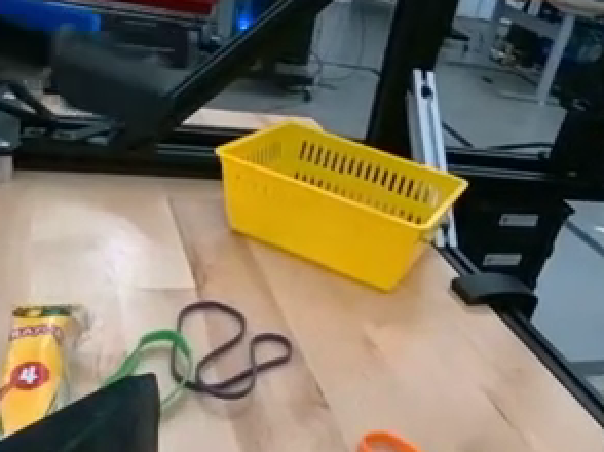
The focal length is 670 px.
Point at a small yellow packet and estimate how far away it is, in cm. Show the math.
Position in the image: (31, 391)
Opposite edges: (3, 369), (68, 388)
Size in pixels = sqrt((68 - 3)**2 + (388 - 369)**2) = 68 px
Actual size ~ 2.6 cm
Depth = focal length * actual size / size in pixels = 670 * 2.6 / 68 = 25.6 cm
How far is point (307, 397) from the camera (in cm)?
33.2
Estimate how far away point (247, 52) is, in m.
0.503
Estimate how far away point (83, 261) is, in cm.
39.7
